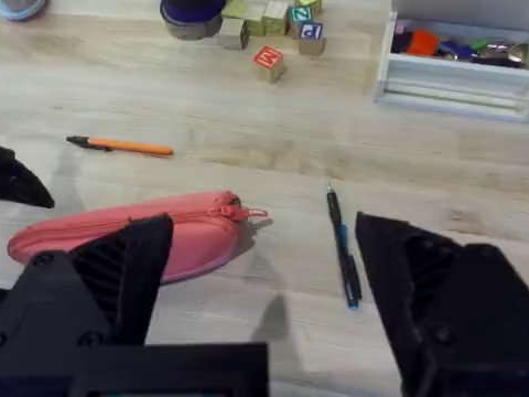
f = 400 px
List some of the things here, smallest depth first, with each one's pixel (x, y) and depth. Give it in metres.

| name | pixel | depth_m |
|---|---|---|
| pink pencil case | [206, 229] | 0.383 |
| blue and black pen | [351, 278] | 0.419 |
| wooden letter block | [269, 63] | 0.518 |
| orange pen | [100, 143] | 0.520 |
| wooden letter block | [311, 41] | 0.533 |
| wooden letter block | [298, 15] | 0.547 |
| wooden letter block | [234, 34] | 0.548 |

